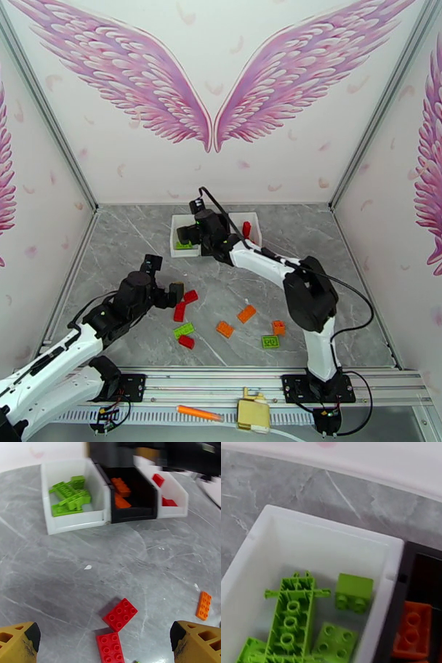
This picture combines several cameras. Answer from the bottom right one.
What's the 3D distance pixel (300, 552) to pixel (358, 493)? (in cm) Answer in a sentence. The real-world distance between pixel (300, 552) and pixel (358, 493) is approximately 12.9 cm.
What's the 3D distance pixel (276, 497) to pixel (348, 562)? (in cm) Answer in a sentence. The real-world distance between pixel (276, 497) and pixel (348, 562) is approximately 15.0 cm.
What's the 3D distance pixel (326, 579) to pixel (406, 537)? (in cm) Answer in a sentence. The real-world distance between pixel (326, 579) and pixel (406, 537) is approximately 10.6 cm.
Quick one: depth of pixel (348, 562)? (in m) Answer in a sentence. Pixel (348, 562) has a depth from the camera of 0.261 m.
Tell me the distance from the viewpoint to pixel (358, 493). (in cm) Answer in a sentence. The z-distance from the camera to pixel (358, 493) is 36.4 cm.
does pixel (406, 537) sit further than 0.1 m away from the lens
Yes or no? yes
